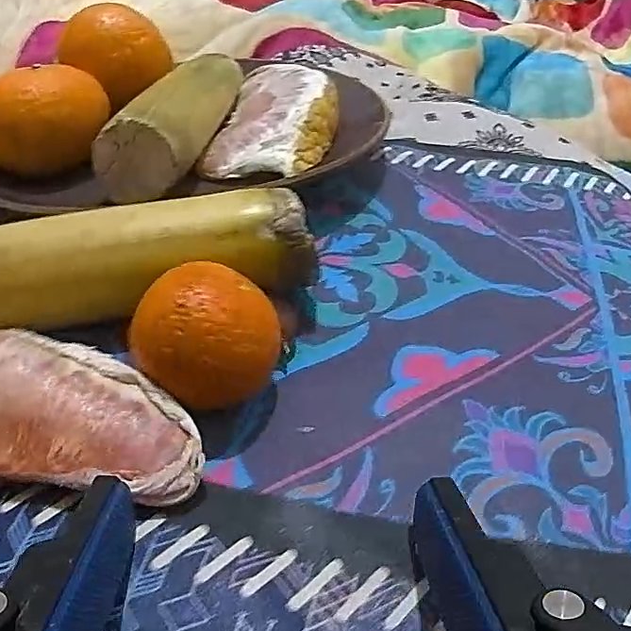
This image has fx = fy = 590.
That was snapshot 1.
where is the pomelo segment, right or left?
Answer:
left
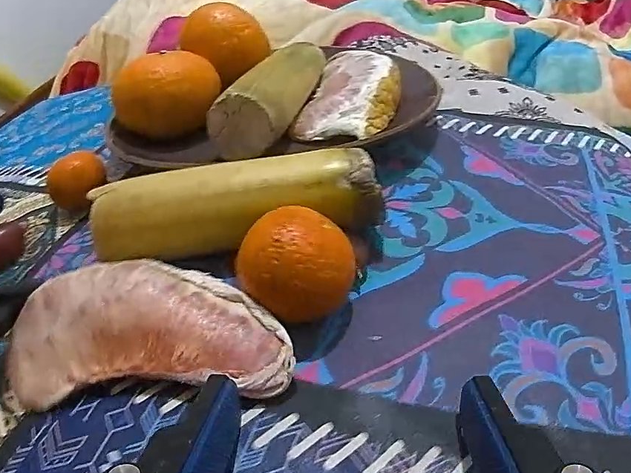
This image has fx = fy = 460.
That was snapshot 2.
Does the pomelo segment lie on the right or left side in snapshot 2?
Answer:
left
